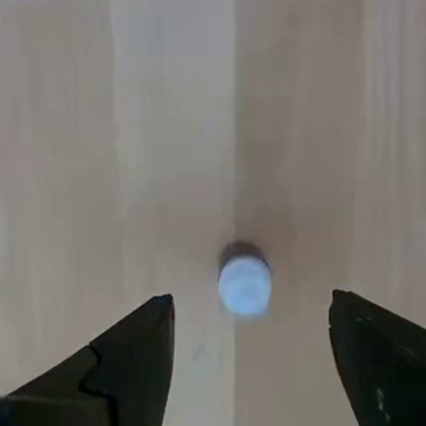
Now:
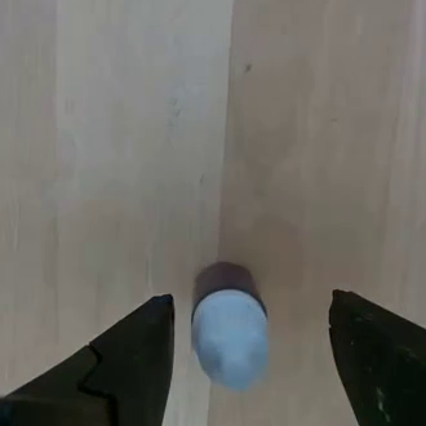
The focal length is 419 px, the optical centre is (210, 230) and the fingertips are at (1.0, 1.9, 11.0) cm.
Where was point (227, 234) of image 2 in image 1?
[240, 220]
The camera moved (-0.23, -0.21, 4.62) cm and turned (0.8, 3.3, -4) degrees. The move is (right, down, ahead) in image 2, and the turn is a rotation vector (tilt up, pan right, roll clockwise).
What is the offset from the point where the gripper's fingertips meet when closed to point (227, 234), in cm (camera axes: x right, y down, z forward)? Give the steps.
Same point in image 1: (240, 220)
Lens distortion: small
Corrected for the turn = (240, 220) rotated by (-0.8, -3.3, 4) degrees = (216, 227)
Disparity in x = 216 - 227 = -11 px
Pixels from centre = 216 - 210 = 6 px
Depth = (focal length * move right - pixels from centre * move ahead) / disparity = (419 * (-0.23) - 6 * 4.62) / (-11) = (-96.37 - 27.72) / (-11) = -124.09 / (-11) = 11.3 cm
Right of the camera = (x - centre x) * depth / focal length = (227 - 210) * 11.3 / 419 = 0.5 cm
Down from the camera = (y - centre y) * depth / focal length = (234 - 230) * 11.3 / 419 = 0.1 cm
From the fingertips = (right, down, depth) - fingertips = (0.5, 0.1, 11.3) - (1.0, 1.9, 11.0) = (-0.5, -1.8, 0.3) cm
If I closed now, would that point be between the fingertips? maybe
